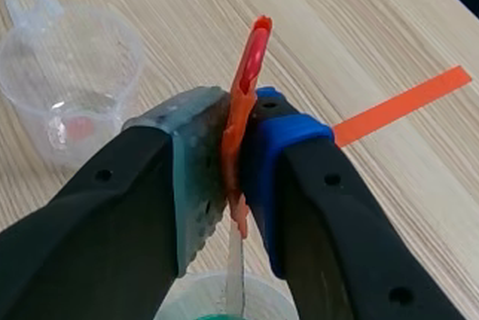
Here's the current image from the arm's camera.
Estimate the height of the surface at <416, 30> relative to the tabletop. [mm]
0

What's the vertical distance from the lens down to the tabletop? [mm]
393

